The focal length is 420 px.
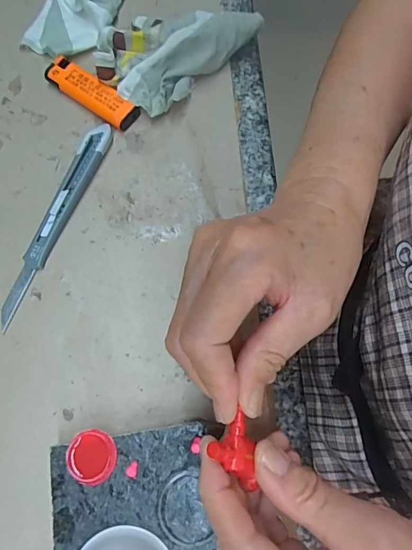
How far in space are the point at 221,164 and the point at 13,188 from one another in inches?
6.20

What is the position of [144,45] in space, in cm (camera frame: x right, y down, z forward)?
(-4.9, -18.2, 33.0)

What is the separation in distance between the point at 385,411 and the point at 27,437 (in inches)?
8.50

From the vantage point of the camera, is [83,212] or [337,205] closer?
[337,205]

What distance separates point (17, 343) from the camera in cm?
27.1

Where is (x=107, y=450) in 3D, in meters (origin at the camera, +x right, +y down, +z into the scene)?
(-0.056, 0.099, 0.234)

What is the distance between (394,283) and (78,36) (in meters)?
0.311

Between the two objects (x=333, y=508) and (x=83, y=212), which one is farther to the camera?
(x=83, y=212)

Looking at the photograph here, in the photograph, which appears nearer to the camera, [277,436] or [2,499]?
[277,436]

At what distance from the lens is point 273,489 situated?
6.79 inches

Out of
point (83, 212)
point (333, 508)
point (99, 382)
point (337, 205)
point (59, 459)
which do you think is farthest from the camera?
point (83, 212)

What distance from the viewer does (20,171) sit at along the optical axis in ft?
1.037

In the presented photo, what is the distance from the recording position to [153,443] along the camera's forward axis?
0.780 feet

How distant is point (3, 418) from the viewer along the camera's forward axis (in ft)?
0.848

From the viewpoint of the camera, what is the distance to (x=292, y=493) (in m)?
0.171

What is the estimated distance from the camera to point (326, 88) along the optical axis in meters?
0.267

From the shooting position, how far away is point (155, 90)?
323 millimetres

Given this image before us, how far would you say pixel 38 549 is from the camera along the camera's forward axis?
240 mm

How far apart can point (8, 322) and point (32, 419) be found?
0.064 metres

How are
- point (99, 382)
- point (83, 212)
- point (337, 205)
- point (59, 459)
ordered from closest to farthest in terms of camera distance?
point (337, 205), point (59, 459), point (99, 382), point (83, 212)

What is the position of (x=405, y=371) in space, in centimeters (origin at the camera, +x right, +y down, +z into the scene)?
(10.5, 5.1, 21.9)

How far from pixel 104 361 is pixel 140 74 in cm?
21.3

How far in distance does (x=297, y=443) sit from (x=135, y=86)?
27.7 centimetres
